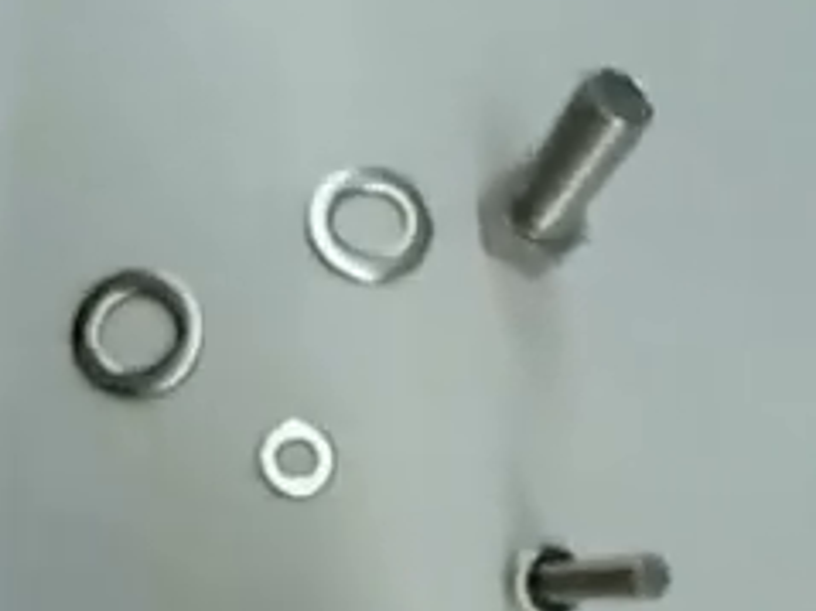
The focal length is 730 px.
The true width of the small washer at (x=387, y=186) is 3.5 cm.
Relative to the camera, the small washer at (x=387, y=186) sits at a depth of 20.8 cm.
